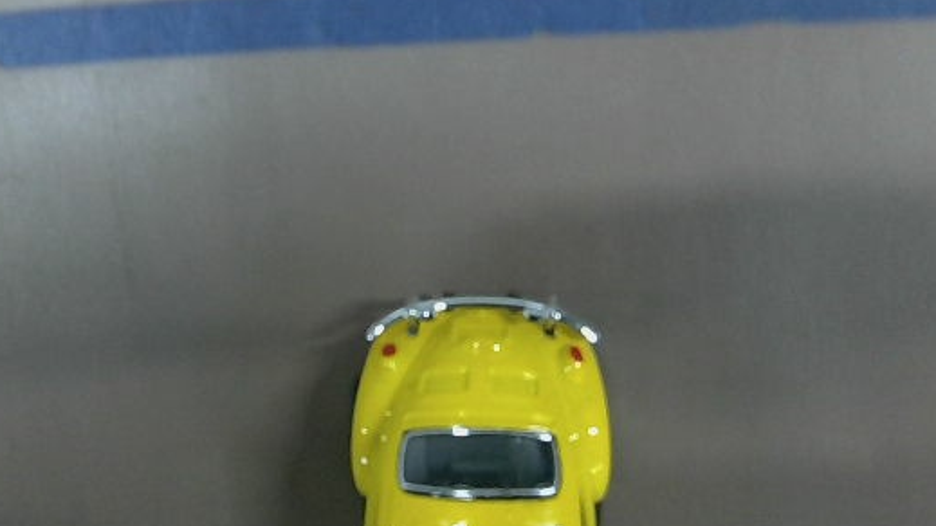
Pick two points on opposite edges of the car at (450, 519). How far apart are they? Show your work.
Actual span ≈ 3.8 cm
Edge pixels: (363, 519), (596, 519)
Apparent span = 596 - 363 = 233 px
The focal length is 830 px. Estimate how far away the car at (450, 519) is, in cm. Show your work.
Distance = focal length × actual span / apparent span = 830 × 3.8 / 233 = 13.5 cm
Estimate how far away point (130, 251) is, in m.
0.17
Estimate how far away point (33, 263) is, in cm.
16.8
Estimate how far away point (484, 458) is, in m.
0.13
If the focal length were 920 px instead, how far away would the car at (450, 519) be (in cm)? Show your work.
Distance = focal length × actual span / apparent span = 920 × 3.8 / 233 = 15.0 cm
